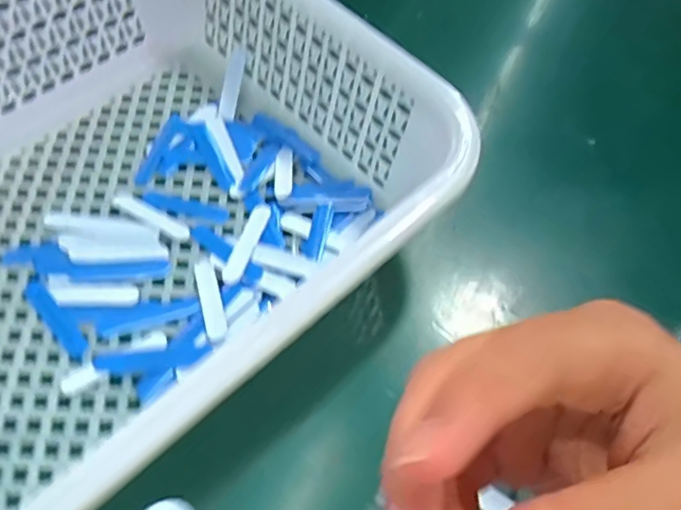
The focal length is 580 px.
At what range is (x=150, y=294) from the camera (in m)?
0.299

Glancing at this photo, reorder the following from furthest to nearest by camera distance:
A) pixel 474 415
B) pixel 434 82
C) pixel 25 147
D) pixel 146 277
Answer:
pixel 25 147
pixel 146 277
pixel 434 82
pixel 474 415

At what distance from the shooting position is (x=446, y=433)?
0.348ft

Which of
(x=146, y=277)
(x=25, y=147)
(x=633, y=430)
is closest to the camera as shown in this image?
(x=633, y=430)

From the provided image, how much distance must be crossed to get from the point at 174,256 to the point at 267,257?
5.0 centimetres

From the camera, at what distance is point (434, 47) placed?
71.3cm

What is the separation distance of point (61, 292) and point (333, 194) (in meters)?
0.153

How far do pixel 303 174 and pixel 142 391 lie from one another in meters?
0.151

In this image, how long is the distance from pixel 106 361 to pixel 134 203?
93 millimetres

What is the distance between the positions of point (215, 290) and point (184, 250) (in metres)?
0.034

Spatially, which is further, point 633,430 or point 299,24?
point 299,24

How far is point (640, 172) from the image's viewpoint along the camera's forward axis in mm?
587

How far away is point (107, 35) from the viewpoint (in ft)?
1.182

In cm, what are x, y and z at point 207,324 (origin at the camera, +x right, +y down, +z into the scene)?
(-6.5, 3.4, 28.4)

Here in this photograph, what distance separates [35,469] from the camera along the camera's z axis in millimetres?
255

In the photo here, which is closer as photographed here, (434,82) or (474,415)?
(474,415)

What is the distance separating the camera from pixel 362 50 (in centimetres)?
29.1

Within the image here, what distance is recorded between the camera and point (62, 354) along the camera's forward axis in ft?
0.925

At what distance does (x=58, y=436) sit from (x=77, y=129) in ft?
0.614

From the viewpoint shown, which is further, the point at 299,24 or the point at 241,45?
the point at 241,45

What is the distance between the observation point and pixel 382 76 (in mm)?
287

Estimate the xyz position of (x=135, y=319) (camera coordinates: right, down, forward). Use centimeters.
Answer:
(-10.3, 3.2, 29.1)

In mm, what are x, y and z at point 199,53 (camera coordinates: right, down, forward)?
(-93, -133, 381)
